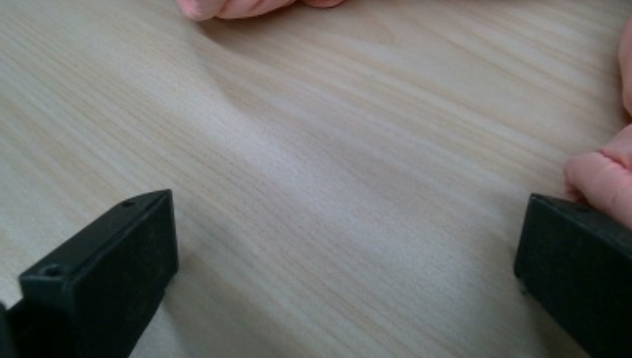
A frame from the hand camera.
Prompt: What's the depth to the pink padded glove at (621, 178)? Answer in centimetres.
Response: Roughly 7.5 centimetres.

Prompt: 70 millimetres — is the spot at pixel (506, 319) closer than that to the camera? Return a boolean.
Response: False

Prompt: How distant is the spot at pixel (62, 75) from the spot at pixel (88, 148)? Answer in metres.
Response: The distance is about 0.037 metres.

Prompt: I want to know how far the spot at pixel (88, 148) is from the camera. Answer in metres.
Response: It's about 0.117 metres away.

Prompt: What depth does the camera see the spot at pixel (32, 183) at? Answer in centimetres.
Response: Somewhere near 11.1 centimetres.

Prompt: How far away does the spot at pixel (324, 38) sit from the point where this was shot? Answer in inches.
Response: I'd say 5.5 inches.

